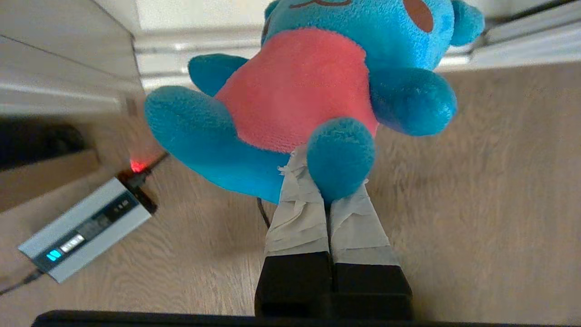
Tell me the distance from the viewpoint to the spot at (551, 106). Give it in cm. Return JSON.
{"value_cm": 84.8}
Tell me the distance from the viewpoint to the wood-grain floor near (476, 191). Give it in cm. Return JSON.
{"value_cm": 82.4}
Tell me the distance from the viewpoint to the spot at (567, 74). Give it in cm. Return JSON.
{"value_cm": 84.4}
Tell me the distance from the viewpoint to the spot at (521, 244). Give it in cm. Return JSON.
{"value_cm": 89.2}
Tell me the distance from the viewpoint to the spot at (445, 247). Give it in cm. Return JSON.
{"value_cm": 82.7}
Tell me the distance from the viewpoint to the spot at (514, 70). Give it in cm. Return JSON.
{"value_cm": 79.5}
